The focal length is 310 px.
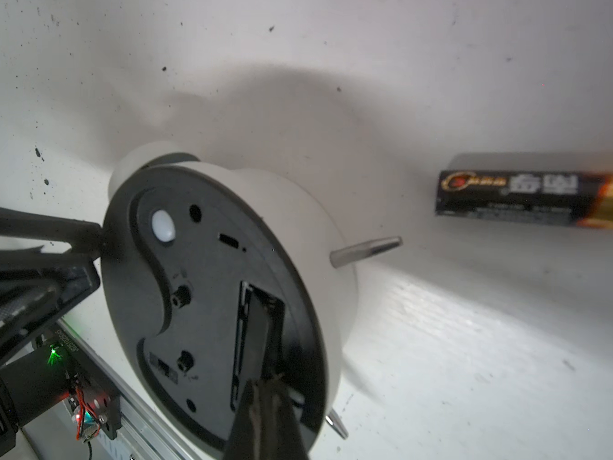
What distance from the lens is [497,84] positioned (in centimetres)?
10.2

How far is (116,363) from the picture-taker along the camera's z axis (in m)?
0.278

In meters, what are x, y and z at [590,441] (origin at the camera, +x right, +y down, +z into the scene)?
(0.090, 0.064, 0.118)

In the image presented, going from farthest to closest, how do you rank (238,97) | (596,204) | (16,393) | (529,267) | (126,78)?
(16,393) → (126,78) → (238,97) → (529,267) → (596,204)

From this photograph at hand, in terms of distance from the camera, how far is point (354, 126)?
12.3cm

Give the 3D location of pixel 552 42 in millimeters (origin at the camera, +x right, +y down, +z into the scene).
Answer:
(66, -48, 95)

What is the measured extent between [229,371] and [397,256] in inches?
3.08

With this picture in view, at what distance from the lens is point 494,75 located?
0.335 ft

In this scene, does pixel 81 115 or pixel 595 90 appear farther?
pixel 81 115

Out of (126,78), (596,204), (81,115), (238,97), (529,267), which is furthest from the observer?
(81,115)

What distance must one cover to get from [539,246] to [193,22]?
166 mm

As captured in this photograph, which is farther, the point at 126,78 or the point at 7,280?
the point at 126,78

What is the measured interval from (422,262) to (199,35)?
0.140 m

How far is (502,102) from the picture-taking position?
4.06 inches

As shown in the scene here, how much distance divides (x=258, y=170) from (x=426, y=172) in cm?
7.1

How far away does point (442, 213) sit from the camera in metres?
0.111

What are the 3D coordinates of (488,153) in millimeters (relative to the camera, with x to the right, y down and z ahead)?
(57, -23, 108)

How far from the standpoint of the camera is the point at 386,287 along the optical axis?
135 mm

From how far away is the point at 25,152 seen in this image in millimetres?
267

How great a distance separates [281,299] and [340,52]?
0.088 meters

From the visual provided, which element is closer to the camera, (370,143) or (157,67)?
(370,143)

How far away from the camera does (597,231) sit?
0.336 feet

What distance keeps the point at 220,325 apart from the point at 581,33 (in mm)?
135
